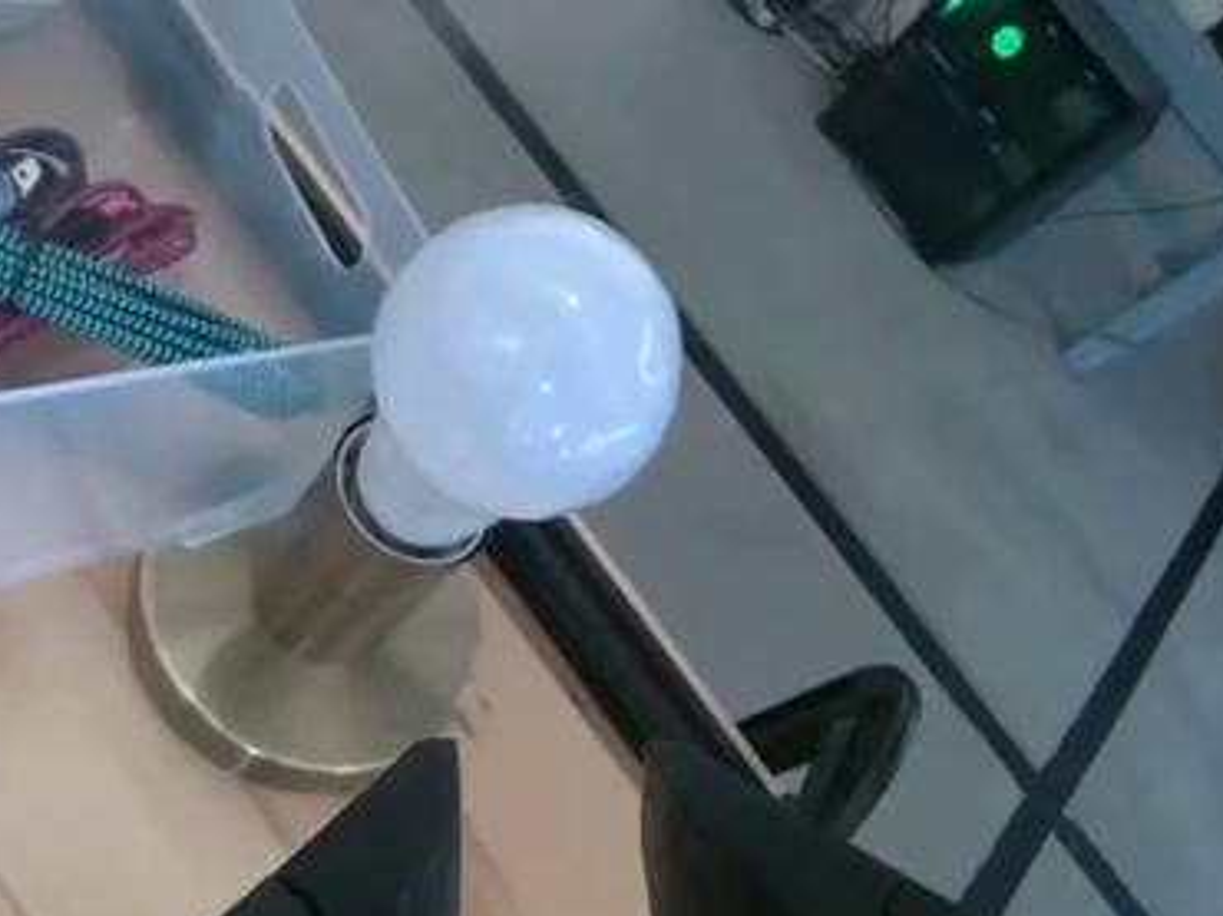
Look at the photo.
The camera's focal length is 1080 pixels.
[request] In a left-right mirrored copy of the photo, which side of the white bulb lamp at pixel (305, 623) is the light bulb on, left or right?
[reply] left
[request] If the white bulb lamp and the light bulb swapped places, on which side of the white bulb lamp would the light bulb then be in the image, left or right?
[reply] left
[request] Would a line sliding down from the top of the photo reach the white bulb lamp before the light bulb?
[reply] no
